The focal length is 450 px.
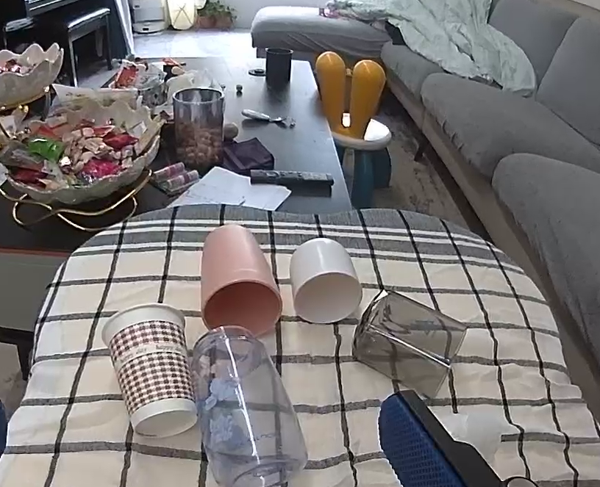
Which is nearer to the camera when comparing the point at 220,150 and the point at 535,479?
the point at 535,479

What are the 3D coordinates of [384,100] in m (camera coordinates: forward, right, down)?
(2.440, 0.500, -0.797)

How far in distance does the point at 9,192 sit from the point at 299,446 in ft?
2.304

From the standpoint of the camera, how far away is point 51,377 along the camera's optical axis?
35.0cm

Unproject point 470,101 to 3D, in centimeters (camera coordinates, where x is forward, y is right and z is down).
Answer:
(145.0, 61.6, -48.6)

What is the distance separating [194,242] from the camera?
1.753 feet

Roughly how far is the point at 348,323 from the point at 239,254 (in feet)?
0.441

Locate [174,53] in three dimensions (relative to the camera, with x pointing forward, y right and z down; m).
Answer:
(3.346, -0.948, -1.564)

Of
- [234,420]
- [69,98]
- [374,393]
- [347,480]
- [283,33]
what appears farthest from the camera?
[283,33]

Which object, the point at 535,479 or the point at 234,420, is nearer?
the point at 234,420

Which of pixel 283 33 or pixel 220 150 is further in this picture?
pixel 283 33

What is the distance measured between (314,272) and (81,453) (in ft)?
0.851

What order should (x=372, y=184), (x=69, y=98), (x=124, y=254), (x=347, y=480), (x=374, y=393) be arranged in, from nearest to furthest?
(x=347, y=480)
(x=374, y=393)
(x=124, y=254)
(x=69, y=98)
(x=372, y=184)

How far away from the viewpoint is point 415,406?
102mm

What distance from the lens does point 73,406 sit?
0.332 m

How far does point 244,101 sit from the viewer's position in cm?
122.3

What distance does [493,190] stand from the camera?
1.244 m

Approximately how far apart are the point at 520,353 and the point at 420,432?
425 mm

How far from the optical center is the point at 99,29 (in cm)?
271.7

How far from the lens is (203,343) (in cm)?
34.6

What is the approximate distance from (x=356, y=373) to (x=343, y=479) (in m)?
0.111

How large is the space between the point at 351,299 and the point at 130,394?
8.97 inches

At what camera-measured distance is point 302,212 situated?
77.9 cm
